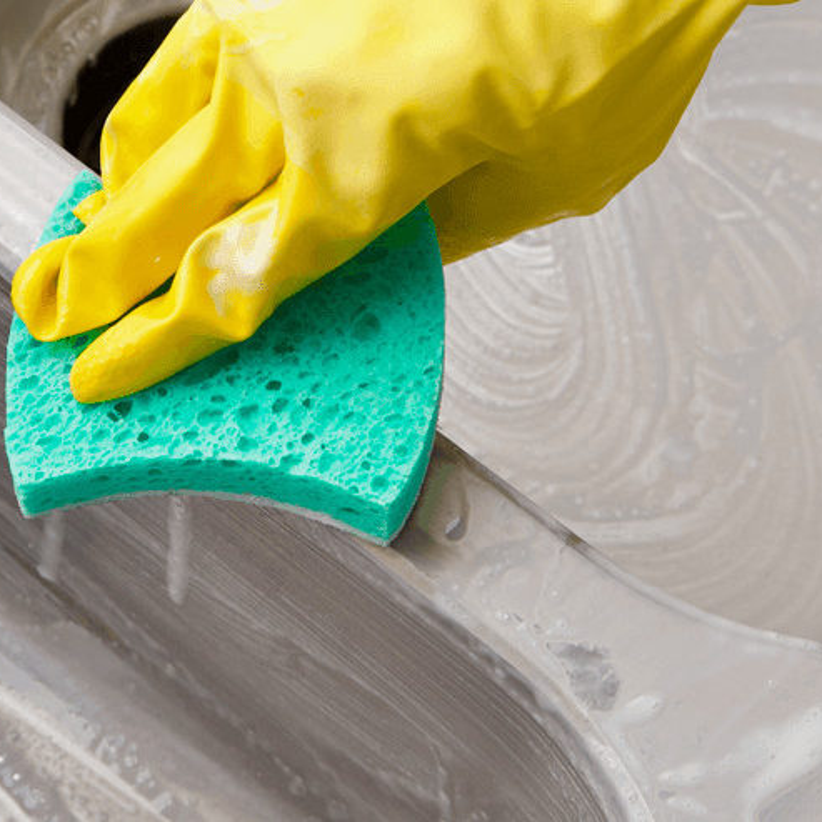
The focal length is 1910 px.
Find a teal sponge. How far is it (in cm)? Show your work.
Position in the image: (254, 399)
Edge pixels: (7, 446), (441, 365)
Size in pixels = √((441 − 7)² + (446 − 365)²) = 441 px
Real size ≈ 9.0 cm
Distance from the camera = focal length × real size / size in pixels = 1910 × 9.0 / 441 = 39.0 cm
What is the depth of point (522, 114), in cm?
36.2
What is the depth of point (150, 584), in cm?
48.9
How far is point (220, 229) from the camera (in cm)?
37.5
